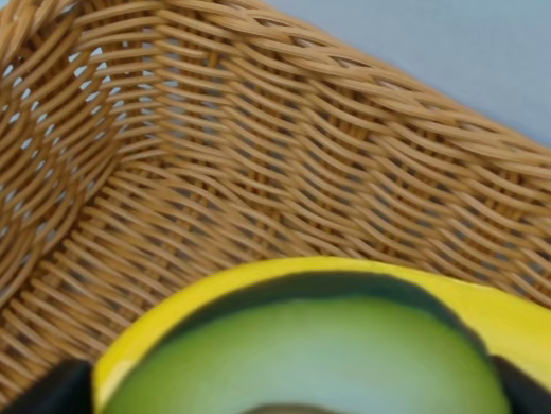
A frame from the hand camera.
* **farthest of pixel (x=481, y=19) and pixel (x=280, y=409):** pixel (x=481, y=19)
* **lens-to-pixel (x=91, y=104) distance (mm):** 202
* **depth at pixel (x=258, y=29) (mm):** 192
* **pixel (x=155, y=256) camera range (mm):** 213
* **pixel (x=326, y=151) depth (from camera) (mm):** 203
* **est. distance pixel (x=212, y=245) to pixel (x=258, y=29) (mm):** 71
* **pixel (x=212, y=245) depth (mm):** 215
